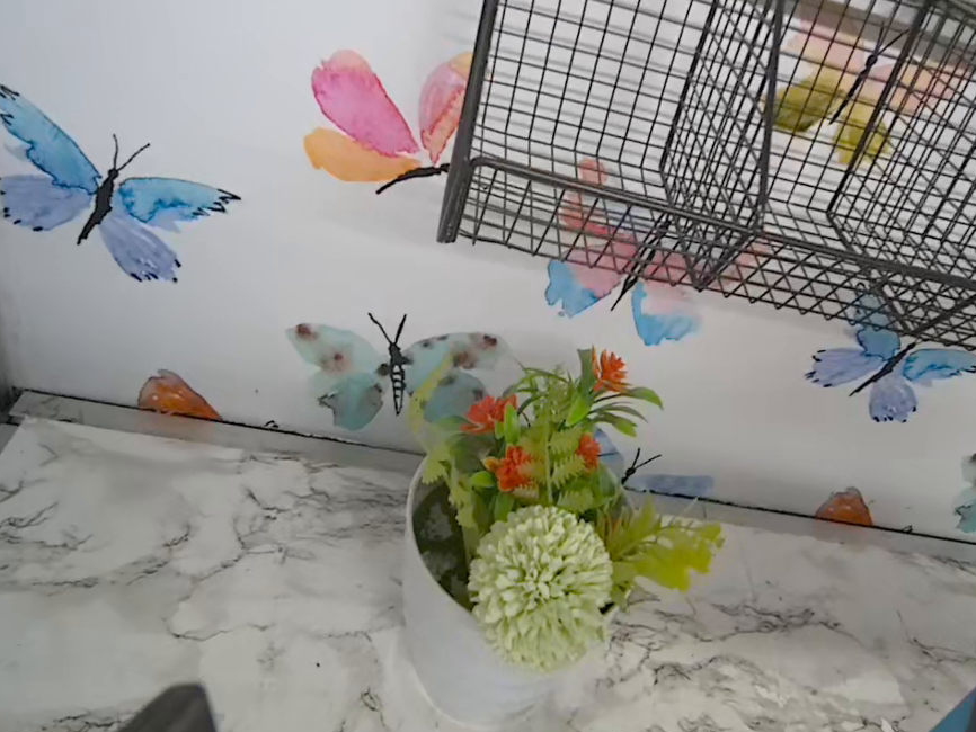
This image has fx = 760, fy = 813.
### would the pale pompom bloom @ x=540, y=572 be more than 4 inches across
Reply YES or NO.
NO

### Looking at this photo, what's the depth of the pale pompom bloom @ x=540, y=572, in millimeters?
329 millimeters

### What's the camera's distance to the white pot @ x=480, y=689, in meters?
0.396 meters

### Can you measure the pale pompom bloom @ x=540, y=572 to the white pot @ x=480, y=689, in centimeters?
11.1 centimeters

